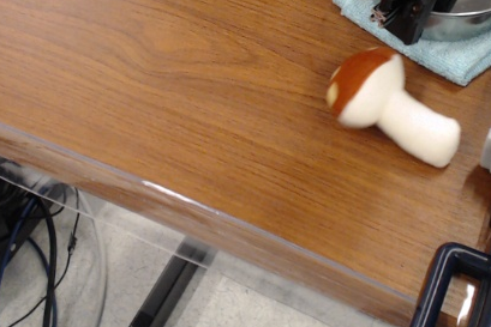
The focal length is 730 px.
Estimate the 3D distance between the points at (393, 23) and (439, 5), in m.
0.039
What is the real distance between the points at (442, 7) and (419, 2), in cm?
6.2
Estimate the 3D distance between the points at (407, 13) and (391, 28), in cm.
3.3
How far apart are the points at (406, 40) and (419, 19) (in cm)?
2.2
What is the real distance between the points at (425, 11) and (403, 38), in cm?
2.7
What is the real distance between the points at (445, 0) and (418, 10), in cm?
5.4
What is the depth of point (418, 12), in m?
0.425
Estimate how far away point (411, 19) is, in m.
0.432
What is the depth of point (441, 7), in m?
0.476
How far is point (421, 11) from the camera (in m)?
0.426
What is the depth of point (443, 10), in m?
0.475
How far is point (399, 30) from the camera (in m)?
0.459
